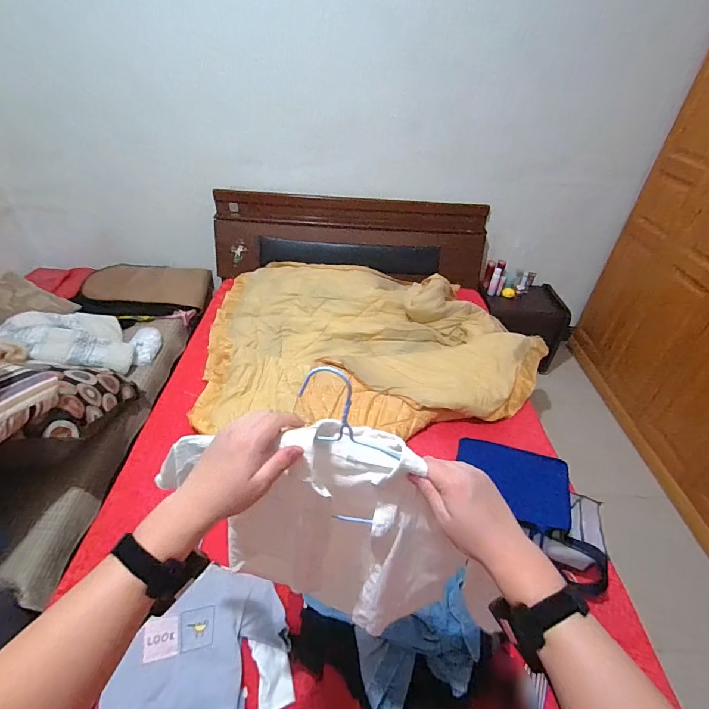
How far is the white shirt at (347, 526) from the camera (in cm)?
56.4
